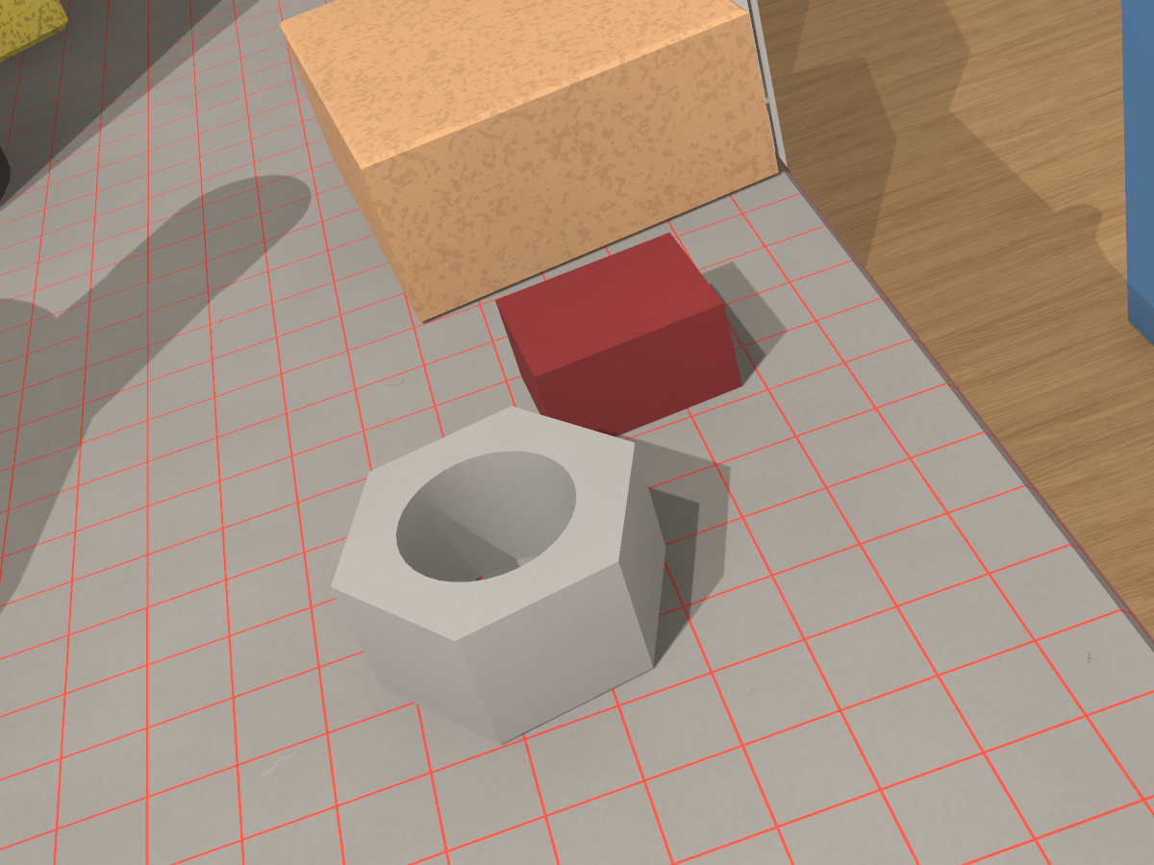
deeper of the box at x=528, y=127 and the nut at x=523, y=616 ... box
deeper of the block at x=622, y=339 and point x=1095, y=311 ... point x=1095, y=311
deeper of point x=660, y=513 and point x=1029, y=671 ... point x=660, y=513
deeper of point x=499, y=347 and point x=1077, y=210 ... point x=1077, y=210
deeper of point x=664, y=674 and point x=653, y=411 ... point x=653, y=411
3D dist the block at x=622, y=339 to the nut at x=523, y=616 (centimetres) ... 5.8
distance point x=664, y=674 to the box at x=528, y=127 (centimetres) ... 10.8
